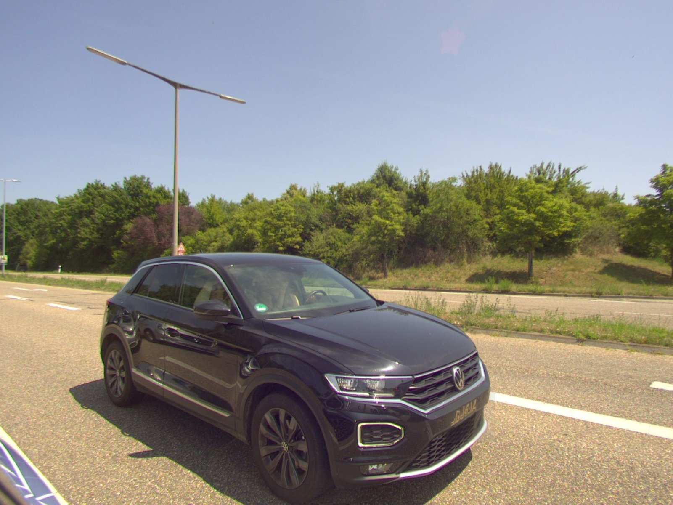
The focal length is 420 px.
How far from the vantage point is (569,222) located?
24.1m

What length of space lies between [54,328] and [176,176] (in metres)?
9.76

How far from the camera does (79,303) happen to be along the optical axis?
15.6 m

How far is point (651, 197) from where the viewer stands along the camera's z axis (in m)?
26.4

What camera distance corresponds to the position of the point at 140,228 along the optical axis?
47.7 meters

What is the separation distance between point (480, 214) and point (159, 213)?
36.6 m

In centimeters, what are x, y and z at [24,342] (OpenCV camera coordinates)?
(-578, 162, 789)

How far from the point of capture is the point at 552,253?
29395 millimetres

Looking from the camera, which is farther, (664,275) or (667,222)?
(664,275)

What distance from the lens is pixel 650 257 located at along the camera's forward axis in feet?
105

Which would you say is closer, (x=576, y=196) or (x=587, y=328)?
(x=587, y=328)

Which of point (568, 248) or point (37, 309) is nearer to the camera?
point (37, 309)

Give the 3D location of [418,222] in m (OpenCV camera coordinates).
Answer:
(5.88, -2.07, 29.88)

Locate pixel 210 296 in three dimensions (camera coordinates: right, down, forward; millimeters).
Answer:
(-1130, 383, 3793)

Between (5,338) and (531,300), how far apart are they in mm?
15270

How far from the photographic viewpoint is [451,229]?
29.7m

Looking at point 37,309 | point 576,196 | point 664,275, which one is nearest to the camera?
point 37,309

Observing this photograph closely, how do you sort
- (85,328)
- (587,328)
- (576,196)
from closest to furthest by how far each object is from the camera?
(587,328)
(85,328)
(576,196)

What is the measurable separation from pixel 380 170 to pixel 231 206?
25.3m

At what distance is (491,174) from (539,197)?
828 cm

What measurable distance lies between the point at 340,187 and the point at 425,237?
979cm

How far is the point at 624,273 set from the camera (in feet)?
86.6

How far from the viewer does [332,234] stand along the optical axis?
34273 millimetres
